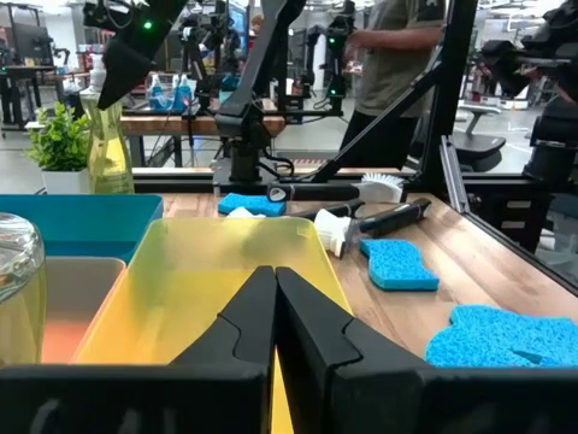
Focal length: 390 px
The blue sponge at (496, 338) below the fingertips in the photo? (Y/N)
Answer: Y
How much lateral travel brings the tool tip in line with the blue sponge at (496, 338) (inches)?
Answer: right by 9 inches
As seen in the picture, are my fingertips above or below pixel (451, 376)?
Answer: above
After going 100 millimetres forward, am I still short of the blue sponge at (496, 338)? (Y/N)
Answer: Y
